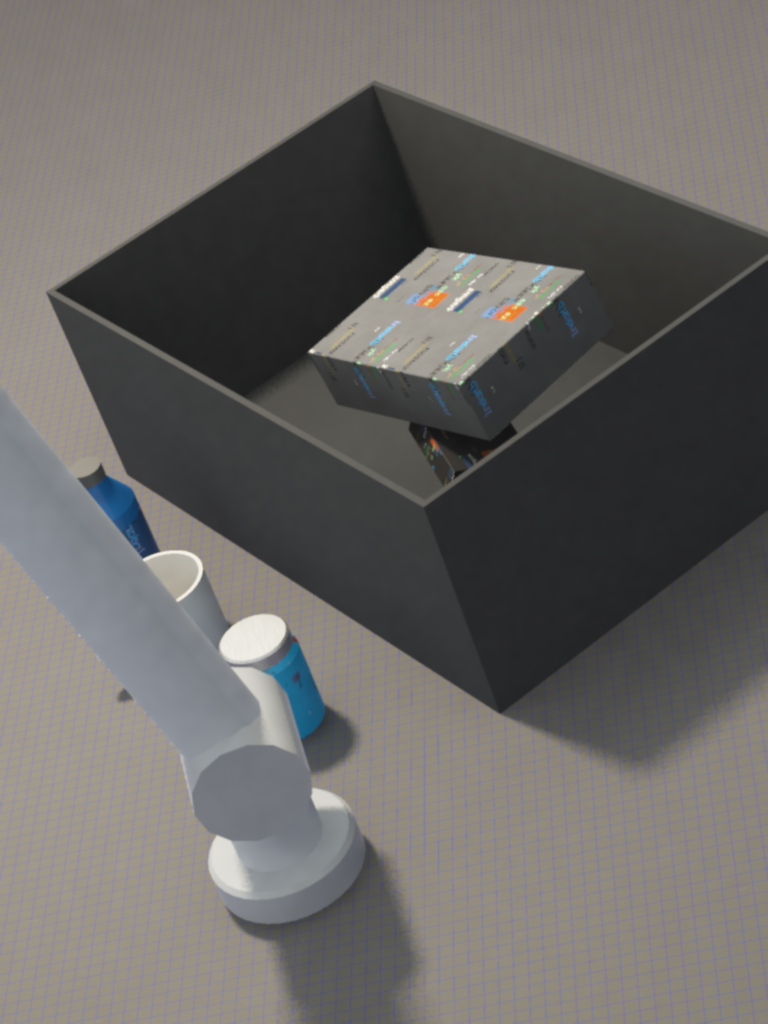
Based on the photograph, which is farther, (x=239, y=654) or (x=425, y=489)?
(x=425, y=489)

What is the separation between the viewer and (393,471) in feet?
8.50

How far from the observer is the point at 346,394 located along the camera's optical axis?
2443 mm

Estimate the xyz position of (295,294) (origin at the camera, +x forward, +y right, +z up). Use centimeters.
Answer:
(276.3, -8.8, 21.5)

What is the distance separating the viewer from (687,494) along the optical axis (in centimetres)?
232.0

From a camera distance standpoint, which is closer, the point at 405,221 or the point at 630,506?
the point at 630,506

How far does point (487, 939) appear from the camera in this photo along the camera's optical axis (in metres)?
2.08

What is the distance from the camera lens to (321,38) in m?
3.35

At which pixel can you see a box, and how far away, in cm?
(461, 341), 232.6 cm

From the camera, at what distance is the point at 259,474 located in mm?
2414

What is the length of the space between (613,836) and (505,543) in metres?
0.25

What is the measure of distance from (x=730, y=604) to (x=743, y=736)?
163mm

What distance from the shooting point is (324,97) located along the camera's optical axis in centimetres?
322.9

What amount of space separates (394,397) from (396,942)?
500mm

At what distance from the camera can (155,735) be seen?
7.848 feet

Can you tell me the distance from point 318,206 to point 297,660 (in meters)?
0.62

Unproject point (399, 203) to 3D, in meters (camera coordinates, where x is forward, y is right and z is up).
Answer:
(2.801, 0.016, 0.310)

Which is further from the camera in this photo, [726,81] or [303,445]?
[726,81]
